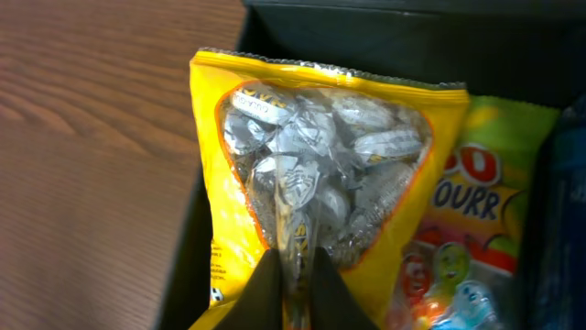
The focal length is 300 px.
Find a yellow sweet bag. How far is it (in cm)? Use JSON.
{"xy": [271, 104], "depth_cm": 10.5}
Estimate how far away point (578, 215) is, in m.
0.117
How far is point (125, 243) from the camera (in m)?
0.207
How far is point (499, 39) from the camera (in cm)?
11.0
